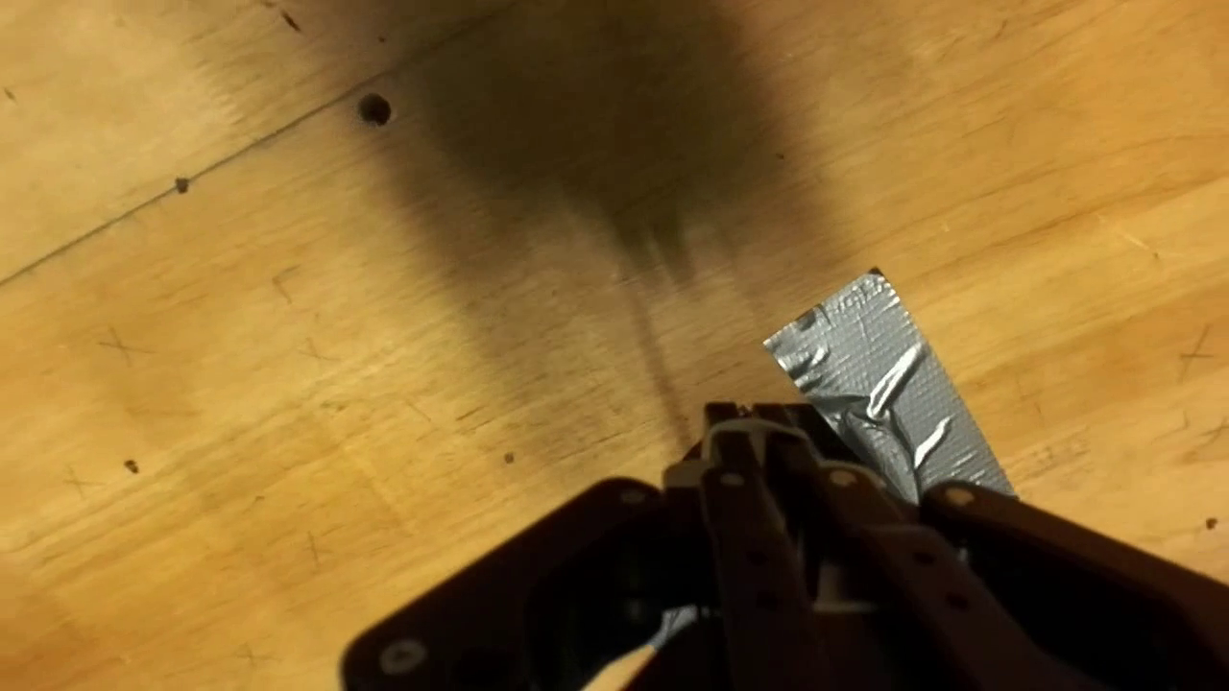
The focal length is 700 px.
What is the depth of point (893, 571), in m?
0.09
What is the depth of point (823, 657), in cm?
7.6
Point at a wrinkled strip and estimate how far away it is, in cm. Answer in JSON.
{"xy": [851, 351], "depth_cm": 26.4}
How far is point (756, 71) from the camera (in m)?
0.23
